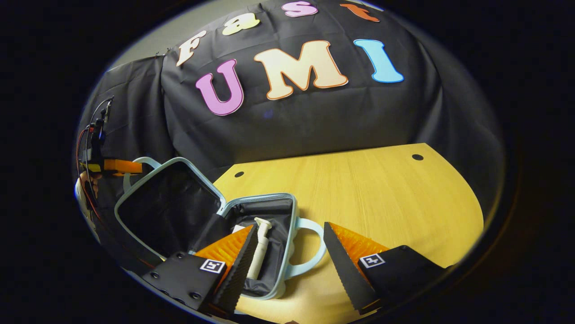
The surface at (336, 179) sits 51.3 cm from the camera.
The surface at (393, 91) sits 46.4 cm from the camera.
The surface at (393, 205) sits 32.2 cm from the camera.
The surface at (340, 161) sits 61.7 cm from the camera.
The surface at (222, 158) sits 85.4 cm from the camera.
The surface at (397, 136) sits 58.1 cm from the camera.
